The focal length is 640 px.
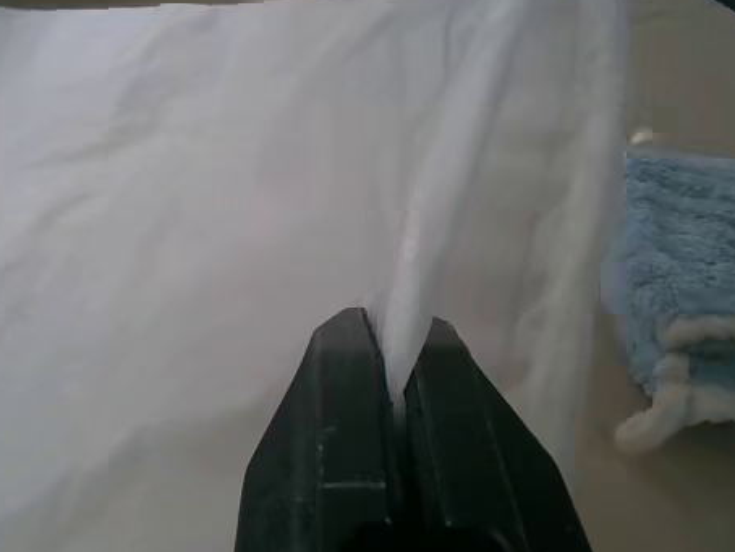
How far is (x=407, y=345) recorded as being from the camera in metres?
0.08

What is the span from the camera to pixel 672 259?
0.24 metres

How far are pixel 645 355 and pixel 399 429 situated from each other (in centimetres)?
18.1

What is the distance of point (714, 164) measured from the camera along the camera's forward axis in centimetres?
28.8

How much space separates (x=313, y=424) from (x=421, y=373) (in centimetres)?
1.5

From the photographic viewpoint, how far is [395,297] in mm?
84

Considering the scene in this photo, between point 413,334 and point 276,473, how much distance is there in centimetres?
2.5

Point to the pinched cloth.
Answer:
(201, 190)

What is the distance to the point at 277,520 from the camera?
59 millimetres

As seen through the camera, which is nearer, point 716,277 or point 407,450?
point 407,450

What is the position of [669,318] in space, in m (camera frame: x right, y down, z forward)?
(0.104, 0.015, 0.225)

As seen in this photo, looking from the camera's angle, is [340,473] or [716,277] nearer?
[340,473]

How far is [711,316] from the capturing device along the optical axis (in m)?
0.23

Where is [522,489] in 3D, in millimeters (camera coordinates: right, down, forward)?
(15, 21, 62)

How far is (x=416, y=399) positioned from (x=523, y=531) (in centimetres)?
1.8

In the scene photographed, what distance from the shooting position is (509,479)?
63 millimetres

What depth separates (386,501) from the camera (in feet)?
0.19
